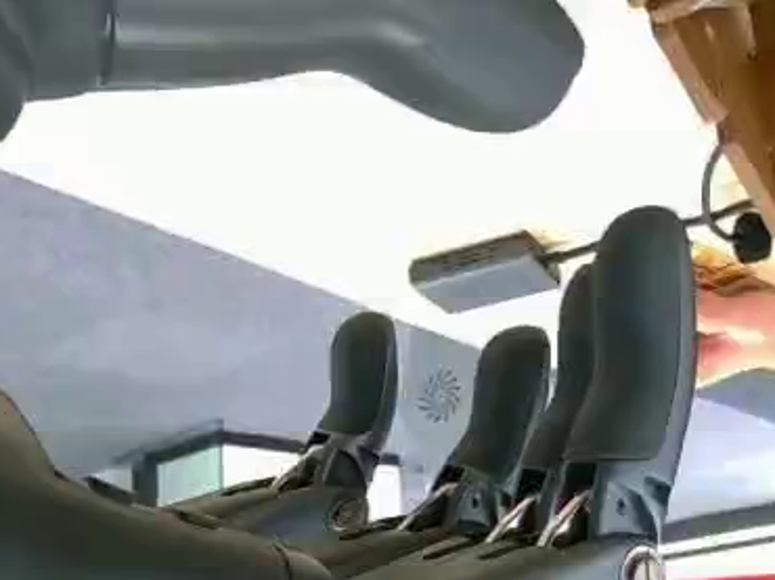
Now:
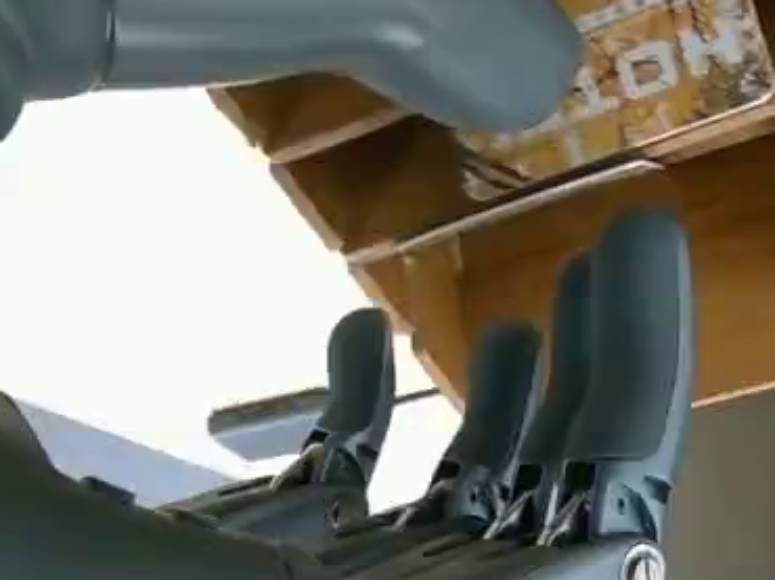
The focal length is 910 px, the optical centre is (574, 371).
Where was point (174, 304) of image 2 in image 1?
[376, 139]
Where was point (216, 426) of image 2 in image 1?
[417, 272]
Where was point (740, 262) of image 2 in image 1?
out of view
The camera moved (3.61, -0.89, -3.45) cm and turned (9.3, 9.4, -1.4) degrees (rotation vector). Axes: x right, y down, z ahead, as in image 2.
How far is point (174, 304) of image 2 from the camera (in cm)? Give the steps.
In image 1: (376, 139)
Lens distortion: small
Without the rotation = (376, 139) rotated by (-9.3, -9.4, 1.4) degrees = (225, 277)
Shift in x = 225 - 174 = 51 px
Pixels from centre = 225 - 574 = -349 px
Depth = (focal length * move right - pixels from centre * move ahead) / shift = (910 * 3.61 - (-349) * (-3.45)) / 51 = (3285.1 - 1204.05) / 51 = 2081.05 / 51 = 40.8 cm
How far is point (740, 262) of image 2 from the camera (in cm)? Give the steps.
In image 1: out of view, so can't triangulate
Estimated depth ≈ 21.3 cm
